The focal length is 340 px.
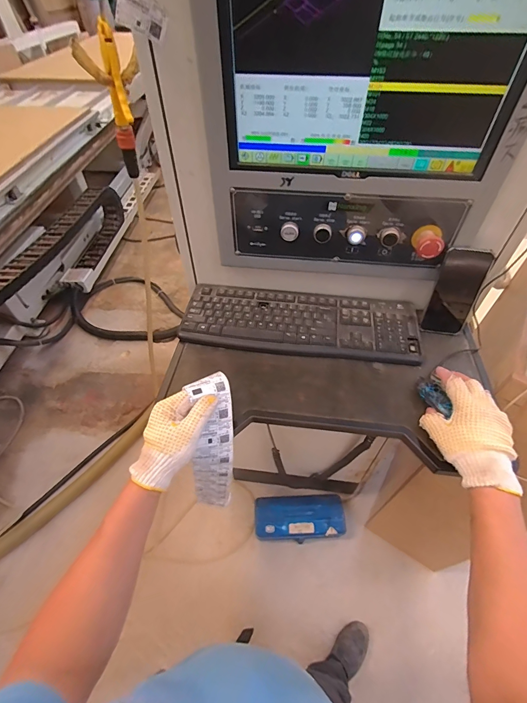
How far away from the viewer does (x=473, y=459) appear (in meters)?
0.44

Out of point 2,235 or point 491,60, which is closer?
point 491,60

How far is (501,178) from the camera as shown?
0.48m

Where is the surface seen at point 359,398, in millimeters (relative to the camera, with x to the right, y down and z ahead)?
(157, 77, 561)

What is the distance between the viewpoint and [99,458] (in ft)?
5.19

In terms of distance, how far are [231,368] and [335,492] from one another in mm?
1128

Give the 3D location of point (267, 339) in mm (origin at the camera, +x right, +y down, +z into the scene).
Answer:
(7, -23, 628)

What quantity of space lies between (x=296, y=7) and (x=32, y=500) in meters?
1.83

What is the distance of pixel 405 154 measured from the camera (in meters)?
0.48

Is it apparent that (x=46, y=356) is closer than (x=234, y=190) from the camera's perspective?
No

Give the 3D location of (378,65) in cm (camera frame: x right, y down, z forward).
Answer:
(13.8, -34.5, 41.3)

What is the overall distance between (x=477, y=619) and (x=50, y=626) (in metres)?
0.47

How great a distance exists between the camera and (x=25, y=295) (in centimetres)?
205.8

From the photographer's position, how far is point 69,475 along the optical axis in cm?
157.4

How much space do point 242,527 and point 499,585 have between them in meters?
1.22

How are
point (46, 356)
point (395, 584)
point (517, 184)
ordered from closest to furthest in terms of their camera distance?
point (517, 184) → point (395, 584) → point (46, 356)

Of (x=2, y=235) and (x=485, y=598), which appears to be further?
(x=2, y=235)

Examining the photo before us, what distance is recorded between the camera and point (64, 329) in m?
2.15

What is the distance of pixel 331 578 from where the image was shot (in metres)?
1.33

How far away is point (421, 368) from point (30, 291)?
2.28 m

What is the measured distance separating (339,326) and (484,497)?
34.0cm

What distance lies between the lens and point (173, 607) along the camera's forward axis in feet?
4.22

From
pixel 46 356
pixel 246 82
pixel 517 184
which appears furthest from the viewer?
pixel 46 356
